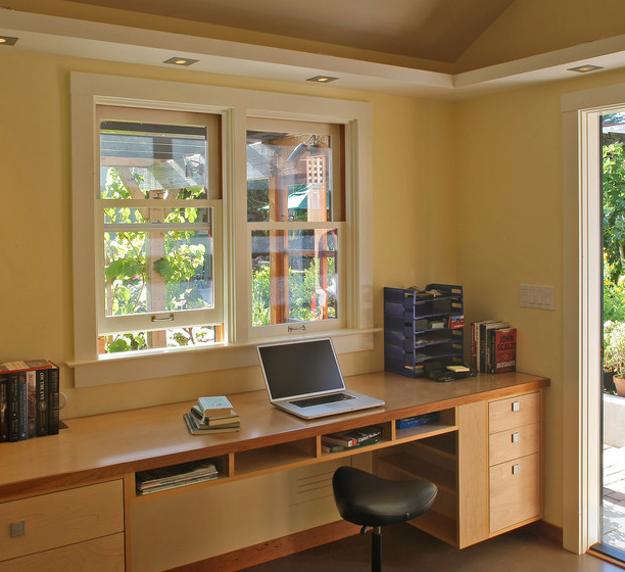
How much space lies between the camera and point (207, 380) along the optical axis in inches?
123

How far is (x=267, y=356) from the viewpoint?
303 centimetres

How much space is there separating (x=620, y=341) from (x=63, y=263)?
14.5 feet

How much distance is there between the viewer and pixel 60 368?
2.79 metres

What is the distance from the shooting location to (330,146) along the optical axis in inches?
142

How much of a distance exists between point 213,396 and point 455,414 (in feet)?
3.60

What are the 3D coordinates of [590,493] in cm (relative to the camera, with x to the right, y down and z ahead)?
(138, 103, 341)

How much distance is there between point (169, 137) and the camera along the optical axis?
3.08m

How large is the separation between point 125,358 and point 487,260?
6.71 ft

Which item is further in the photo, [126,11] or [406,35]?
[406,35]

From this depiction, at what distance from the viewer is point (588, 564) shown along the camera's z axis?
3.28 m

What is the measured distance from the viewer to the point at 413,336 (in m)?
3.51

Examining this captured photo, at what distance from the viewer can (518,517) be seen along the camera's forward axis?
11.2ft

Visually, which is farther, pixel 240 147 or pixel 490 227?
pixel 490 227

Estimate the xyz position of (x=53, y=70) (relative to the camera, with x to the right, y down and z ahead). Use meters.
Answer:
(-1.02, -0.84, 2.72)

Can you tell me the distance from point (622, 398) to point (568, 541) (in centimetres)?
224

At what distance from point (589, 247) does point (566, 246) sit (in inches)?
4.3

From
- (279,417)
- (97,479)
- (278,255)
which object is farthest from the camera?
(278,255)

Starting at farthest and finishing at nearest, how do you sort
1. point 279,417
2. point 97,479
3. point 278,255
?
point 278,255 → point 279,417 → point 97,479

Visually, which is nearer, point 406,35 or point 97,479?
point 97,479

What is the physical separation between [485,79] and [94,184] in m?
1.91

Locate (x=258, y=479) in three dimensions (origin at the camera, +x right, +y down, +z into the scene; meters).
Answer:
(-0.26, 0.93, 3.28)

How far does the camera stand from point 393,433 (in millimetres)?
2925
